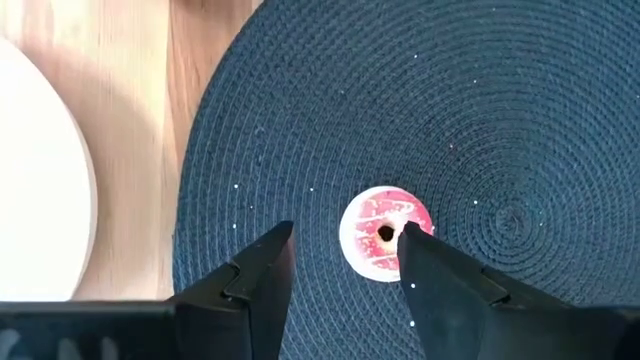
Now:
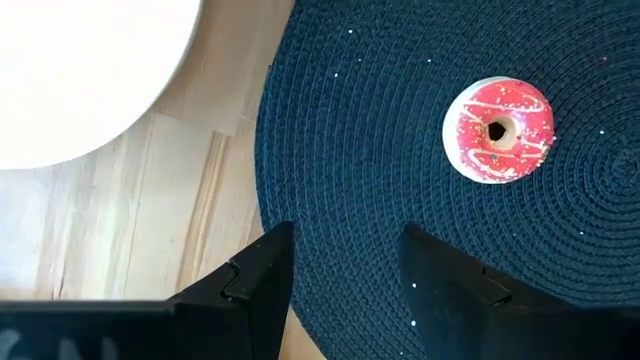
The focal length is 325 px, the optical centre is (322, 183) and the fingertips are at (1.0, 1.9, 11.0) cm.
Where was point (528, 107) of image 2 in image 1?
[400, 210]
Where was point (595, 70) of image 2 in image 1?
[448, 156]
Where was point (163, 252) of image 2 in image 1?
out of view
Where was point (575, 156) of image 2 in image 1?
[463, 227]
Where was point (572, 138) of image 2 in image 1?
[454, 214]
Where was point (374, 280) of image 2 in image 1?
out of view
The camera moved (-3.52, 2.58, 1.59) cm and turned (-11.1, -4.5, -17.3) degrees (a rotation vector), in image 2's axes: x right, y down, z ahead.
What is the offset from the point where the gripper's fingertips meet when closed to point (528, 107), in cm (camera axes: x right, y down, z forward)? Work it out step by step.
Match in image 1: (400, 210)
Lens distortion: small
With the camera's turn undone = (400, 210) rotated by (11.1, 4.5, 17.3) degrees = (425, 174)
Parallax in x = 425 - 528 = -103 px
Pixels from centre = 425 - 322 = 103 px
Depth = (focal length × move right - pixels from centre × move ahead) / parallax = (325 × (-3.52) - 103 × 1.59) / (-103) = (-1144 - 163.77) / (-103) = -1307.77 / (-103) = 12.7 cm
Right of the camera = (x - centre x) × depth / focal length = (528 - 322) × 12.7 / 325 = 8.0 cm
Down from the camera = (y - centre y) × depth / focal length = (107 - 183) × 12.7 / 325 = -3.0 cm
From the fingertips = (right, down, depth) - fingertips = (8.0, -3.0, 12.7) - (1.0, 1.9, 11.0) = (7.0, -4.9, 1.7) cm
Would closing now pinch that exact spot? no
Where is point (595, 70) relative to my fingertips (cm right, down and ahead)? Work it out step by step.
Match in image 1: (448, 156)
Lens distortion: small
With the camera's turn undone = (448, 156) rotated by (11.1, 4.5, 17.3) degrees = (494, 135)
Parallax in x = 494 - 595 = -101 px
Pixels from centre = 494 - 322 = 172 px
Depth = (focal length × move right - pixels from centre × move ahead) / parallax = (325 × (-3.52) - 172 × 1.59) / (-101) = (-1144 - 273.48) / (-101) = -1417.48 / (-101) = 14.0 cm
Right of the camera = (x - centre x) × depth / focal length = (595 - 322) × 14.0 / 325 = 11.8 cm
Down from the camera = (y - centre y) × depth / focal length = (70 - 183) × 14.0 / 325 = -4.9 cm
From the fingertips = (right, down, depth) - fingertips = (11.8, -4.9, 14.0) - (1.0, 1.9, 11.0) = (10.8, -6.8, 3.0) cm
Would closing now pinch that exact spot? no
